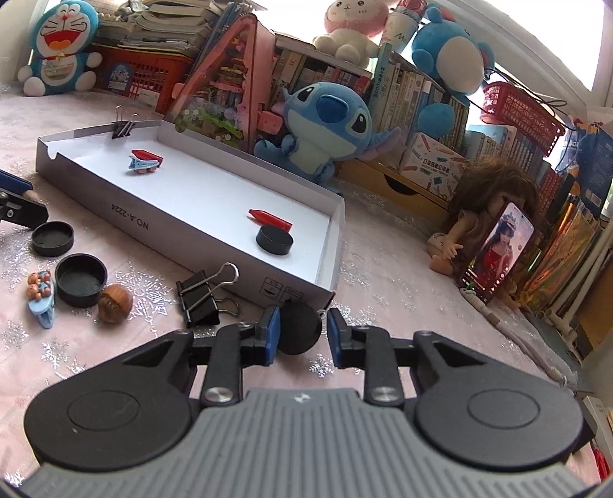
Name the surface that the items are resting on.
A pale pink tabletop covering with silvery snowflake-like patterns.
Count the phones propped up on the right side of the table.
There is one phone.
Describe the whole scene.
A black gripper reaches over a pale patterned table, holding a small round black object near an open, shallow white-lined box. Small black round pieces, binder clips and other little items lie in and around the box. Behind it are plush toys, rows of books, red baskets, a doll and a phone.
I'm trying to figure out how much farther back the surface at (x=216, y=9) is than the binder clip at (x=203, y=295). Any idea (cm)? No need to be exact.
27
